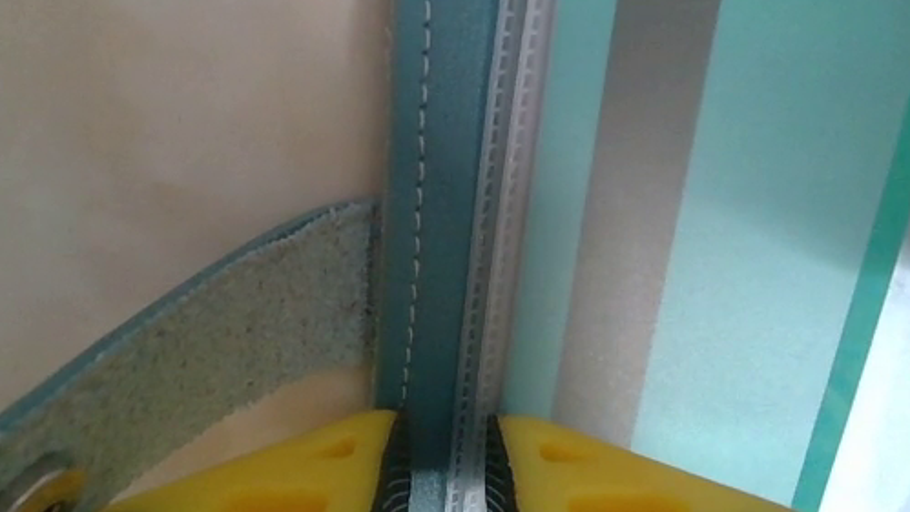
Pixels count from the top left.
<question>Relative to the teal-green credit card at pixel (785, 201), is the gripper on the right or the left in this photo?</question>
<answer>left</answer>
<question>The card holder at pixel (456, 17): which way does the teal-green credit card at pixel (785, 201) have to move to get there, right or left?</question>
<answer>left</answer>
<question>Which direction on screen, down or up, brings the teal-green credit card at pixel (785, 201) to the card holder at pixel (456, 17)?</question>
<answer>up</answer>
